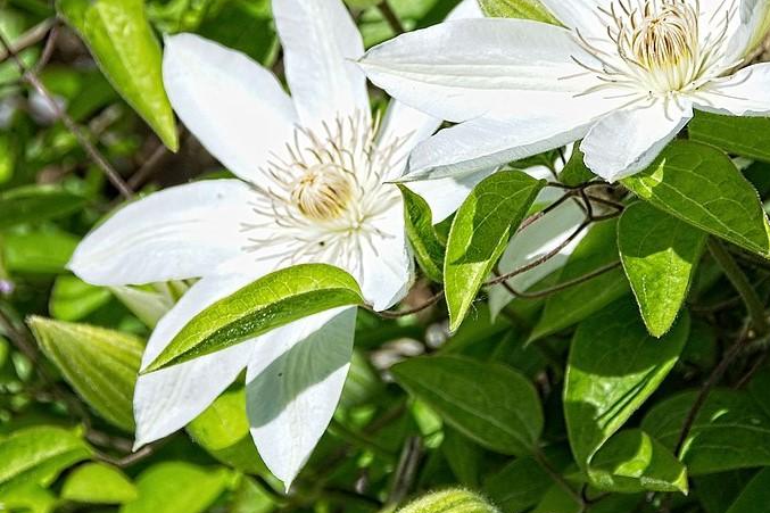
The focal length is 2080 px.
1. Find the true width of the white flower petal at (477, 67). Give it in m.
To fit around the white flower petal at (477, 67), the fingers should spread 0.022m.
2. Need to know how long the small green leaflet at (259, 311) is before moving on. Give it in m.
The physical length of the small green leaflet at (259, 311) comes to roughly 0.049m.
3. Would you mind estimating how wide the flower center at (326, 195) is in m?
The flower center at (326, 195) is approximately 0.044m in width.
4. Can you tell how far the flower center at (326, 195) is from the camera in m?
From the viewpoint of this photo, the flower center at (326, 195) is 0.532m away.
